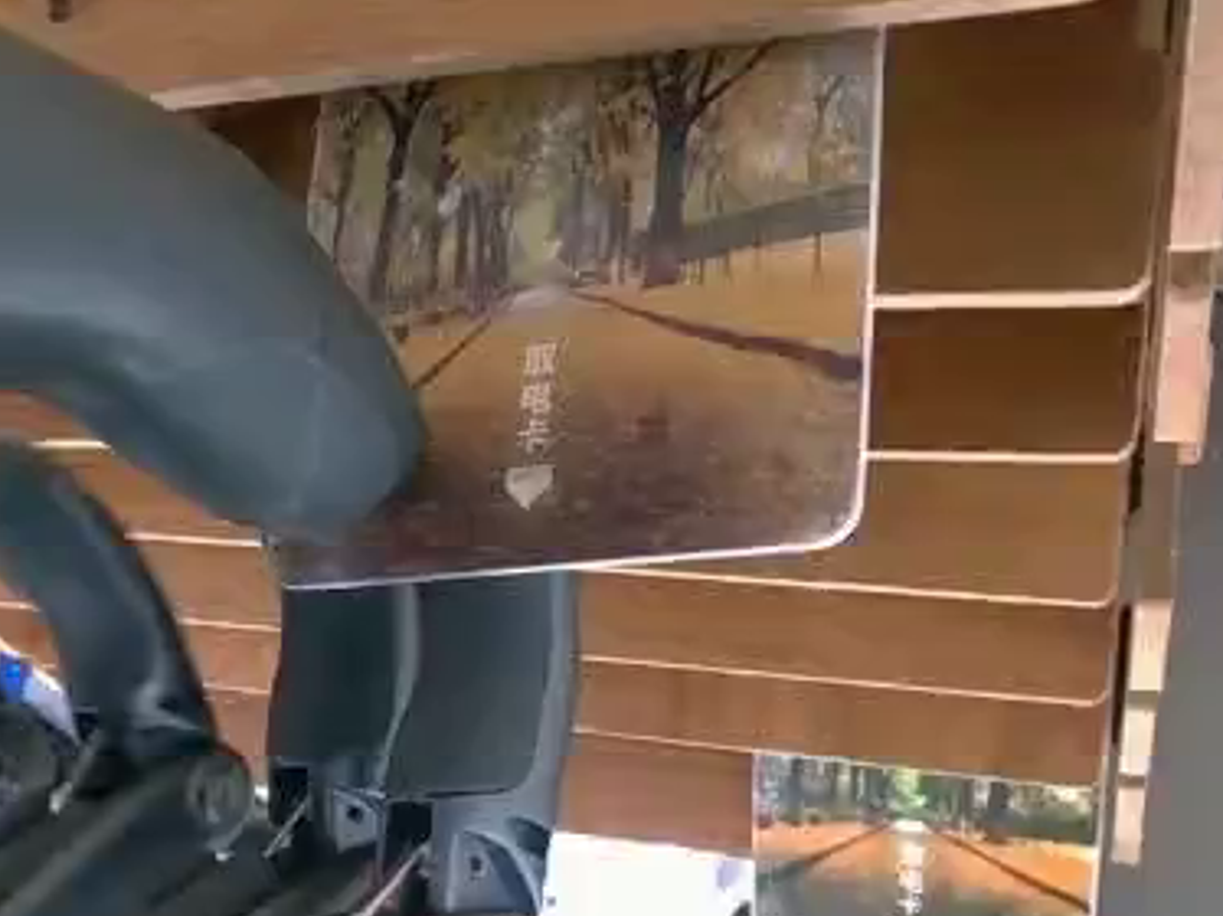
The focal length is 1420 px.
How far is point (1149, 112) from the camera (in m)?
0.12
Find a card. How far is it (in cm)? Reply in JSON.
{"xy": [927, 865], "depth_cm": 22.8}
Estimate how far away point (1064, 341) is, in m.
0.15
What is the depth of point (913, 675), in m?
0.19
